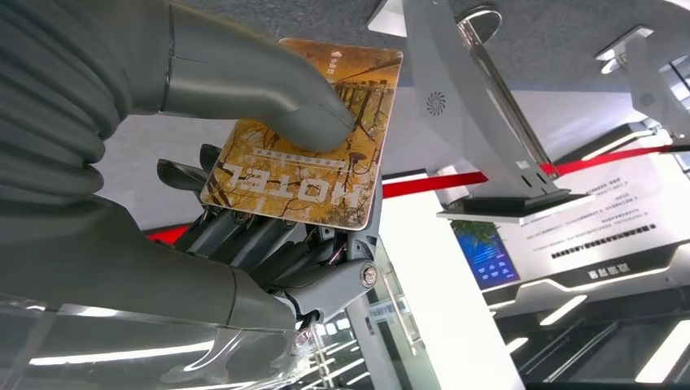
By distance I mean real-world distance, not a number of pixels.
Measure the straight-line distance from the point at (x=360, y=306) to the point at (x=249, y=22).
roughly 3.22 m

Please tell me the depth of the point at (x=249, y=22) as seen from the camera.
roughly 1.39 m

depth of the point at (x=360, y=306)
roughly 3.94 m

